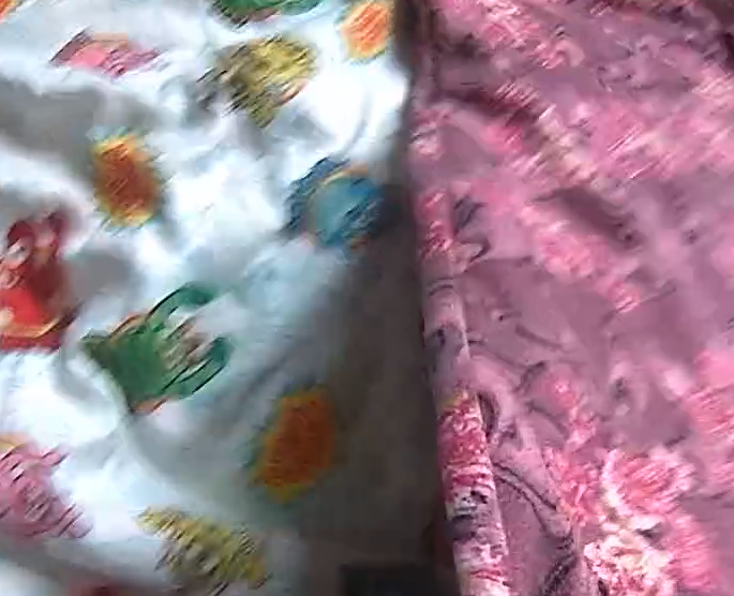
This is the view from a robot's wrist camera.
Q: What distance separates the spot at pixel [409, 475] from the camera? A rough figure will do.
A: Its depth is about 24 centimeters.
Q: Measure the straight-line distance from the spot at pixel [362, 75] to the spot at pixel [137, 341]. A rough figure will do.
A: Roughly 15 centimeters.
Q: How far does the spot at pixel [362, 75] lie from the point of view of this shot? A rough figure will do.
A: It's about 28 centimeters away.
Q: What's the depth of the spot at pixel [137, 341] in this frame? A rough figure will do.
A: Estimated at 22 centimeters.
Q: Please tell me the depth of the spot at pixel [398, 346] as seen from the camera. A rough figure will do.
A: Depth: 25 centimeters.
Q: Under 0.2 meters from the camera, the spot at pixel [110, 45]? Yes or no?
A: no
